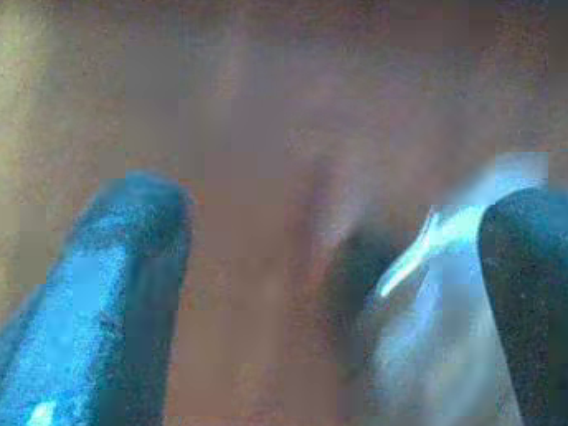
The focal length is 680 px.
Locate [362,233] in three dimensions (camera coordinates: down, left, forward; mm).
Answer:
(20, -76, 652)

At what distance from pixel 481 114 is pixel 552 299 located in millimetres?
604

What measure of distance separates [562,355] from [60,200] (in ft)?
2.075

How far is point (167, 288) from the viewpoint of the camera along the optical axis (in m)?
0.085

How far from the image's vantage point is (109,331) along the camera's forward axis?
64 mm

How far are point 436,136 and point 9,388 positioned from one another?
623 mm

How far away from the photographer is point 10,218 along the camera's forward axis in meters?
0.657

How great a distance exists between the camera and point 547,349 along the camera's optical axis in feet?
0.263

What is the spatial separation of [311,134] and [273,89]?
0.189ft

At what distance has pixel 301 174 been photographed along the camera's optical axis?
0.653 metres

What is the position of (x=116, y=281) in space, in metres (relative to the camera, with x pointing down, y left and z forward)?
(0.007, 0.017, 0.069)

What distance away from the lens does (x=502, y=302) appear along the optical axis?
96mm

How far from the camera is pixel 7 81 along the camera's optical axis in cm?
65.6

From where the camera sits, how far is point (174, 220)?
0.293 feet

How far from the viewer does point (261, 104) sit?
2.137ft

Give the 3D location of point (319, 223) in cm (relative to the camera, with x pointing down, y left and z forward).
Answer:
(1.0, -3.4, 65.3)

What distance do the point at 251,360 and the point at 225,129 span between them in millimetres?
227

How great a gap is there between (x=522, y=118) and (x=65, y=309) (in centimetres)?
64.8
